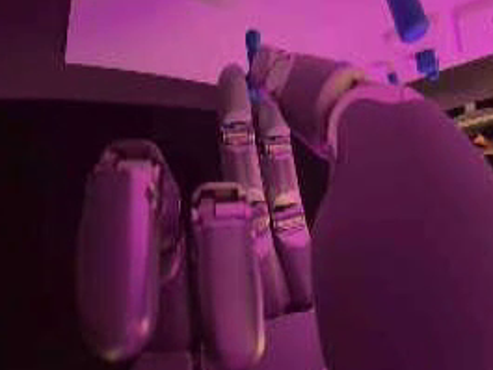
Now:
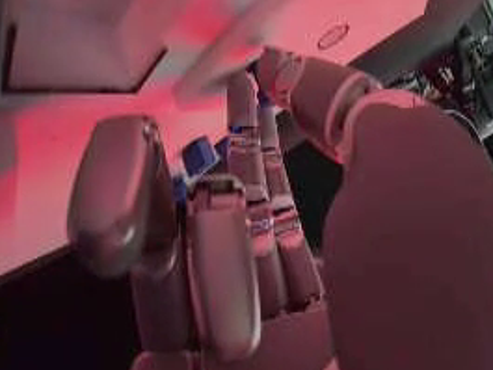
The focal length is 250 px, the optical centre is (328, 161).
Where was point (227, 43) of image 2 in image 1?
out of view
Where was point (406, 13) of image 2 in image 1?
out of view
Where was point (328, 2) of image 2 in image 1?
out of view
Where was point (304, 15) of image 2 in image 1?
out of view
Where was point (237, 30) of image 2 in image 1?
out of view
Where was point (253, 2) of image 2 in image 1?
out of view
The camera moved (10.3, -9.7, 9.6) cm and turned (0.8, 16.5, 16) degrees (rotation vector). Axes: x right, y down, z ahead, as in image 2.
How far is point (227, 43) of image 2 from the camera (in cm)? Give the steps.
Match in image 1: out of view, so can't triangulate
Depth by eye ≈ 9.8 cm
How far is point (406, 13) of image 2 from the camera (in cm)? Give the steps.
Match in image 1: out of view, so can't triangulate
Depth by eye ≈ 20.3 cm
